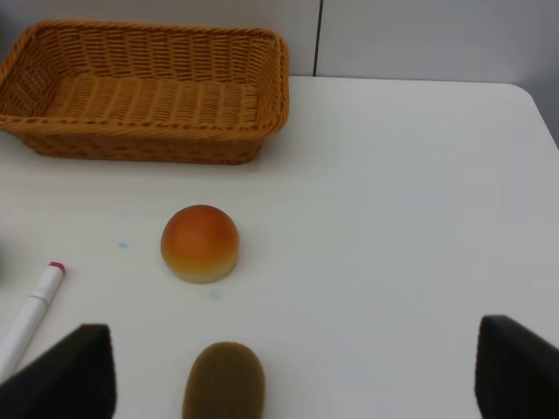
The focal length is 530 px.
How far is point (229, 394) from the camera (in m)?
0.341
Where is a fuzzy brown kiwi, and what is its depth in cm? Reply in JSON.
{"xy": [225, 380], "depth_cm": 34.9}
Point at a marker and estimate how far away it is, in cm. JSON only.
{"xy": [14, 345], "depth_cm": 39.7}
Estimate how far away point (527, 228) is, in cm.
50.7
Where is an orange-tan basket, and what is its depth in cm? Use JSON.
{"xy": [113, 91], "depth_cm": 62.1}
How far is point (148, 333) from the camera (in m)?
0.418
